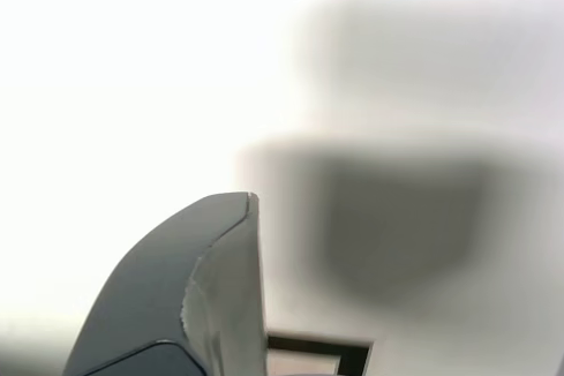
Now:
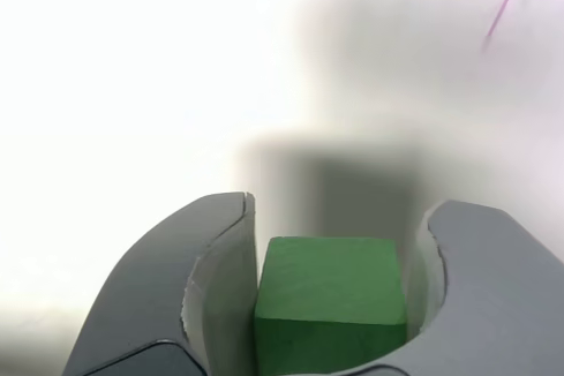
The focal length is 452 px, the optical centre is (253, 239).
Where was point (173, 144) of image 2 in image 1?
[191, 69]
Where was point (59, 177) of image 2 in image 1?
[73, 123]
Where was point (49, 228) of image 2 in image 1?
[67, 185]
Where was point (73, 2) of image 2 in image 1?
out of view
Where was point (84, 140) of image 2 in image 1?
[96, 76]
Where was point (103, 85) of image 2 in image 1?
[111, 9]
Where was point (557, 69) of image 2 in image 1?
out of view
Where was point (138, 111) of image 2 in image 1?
[151, 34]
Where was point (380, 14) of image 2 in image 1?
out of view
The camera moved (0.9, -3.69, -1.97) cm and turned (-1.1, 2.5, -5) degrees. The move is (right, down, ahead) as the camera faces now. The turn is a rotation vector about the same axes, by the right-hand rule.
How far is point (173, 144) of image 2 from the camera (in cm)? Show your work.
Same point in image 1: (191, 69)
Lens distortion: small
Without the rotation = (191, 69) rotated by (1.1, -2.5, 5) degrees = (186, 52)
Shift in y = 52 - 144 = -92 px
Pixels from centre = 52 - 239 = -187 px
Depth = (focal length * move down - pixels from centre * move ahead) / shift = (452 * (-3.69) - (-187) * (-1.97)) / (-92) = (-1667.88 - 368.39) / (-92) = -2036.27 / (-92) = 22.1 cm
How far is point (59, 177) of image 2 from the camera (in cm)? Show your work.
Same point in image 1: (73, 123)
Lens distortion: small
Without the rotation = (73, 123) rotated by (1.1, -2.5, 5) degrees = (60, 95)
Shift in y = 95 - 177 = -82 px
Pixels from centre = 95 - 239 = -144 px
Depth = (focal length * move down - pixels from centre * move ahead) / shift = (452 * (-3.69) - (-144) * (-1.97)) / (-82) = (-1667.88 - 283.68) / (-82) = -1951.56 / (-82) = 23.8 cm
